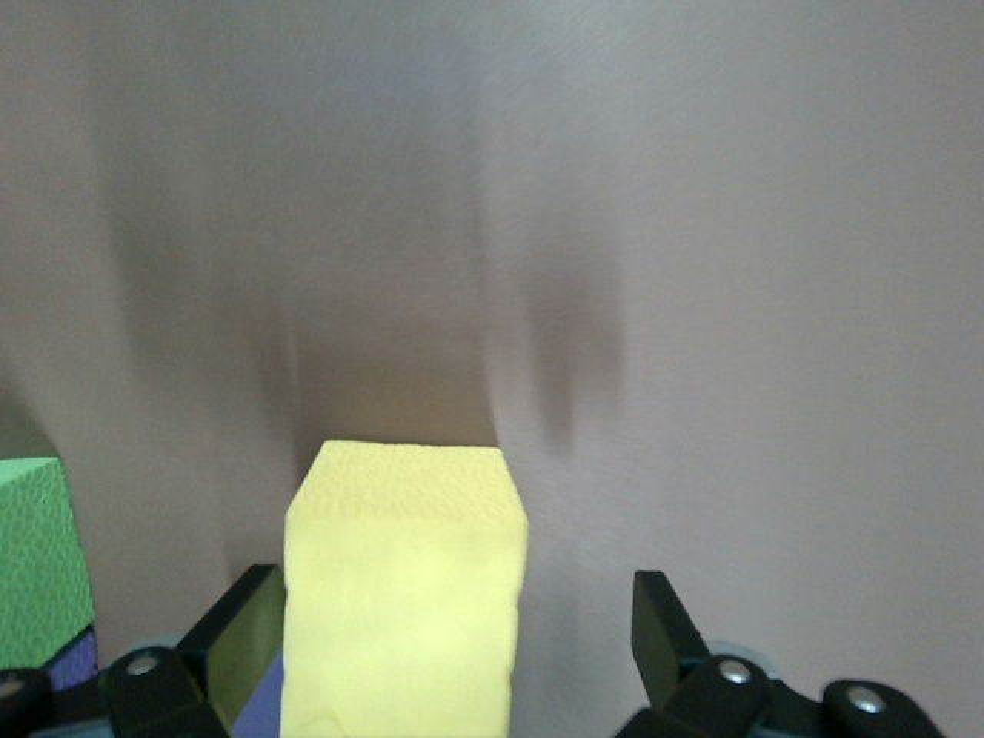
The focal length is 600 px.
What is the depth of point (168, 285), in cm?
19.2
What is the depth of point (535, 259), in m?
0.195
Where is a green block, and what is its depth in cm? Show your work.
Pixel: (34, 561)
Edge pixels: (47, 457), (47, 661)
Size in the image = 661 − 457 = 204 px
True size ≈ 6.5 cm
Distance = focal length × true size ÷ size in the image = 600 × 6.5 ÷ 204 = 19.1 cm
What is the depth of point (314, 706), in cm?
14.0
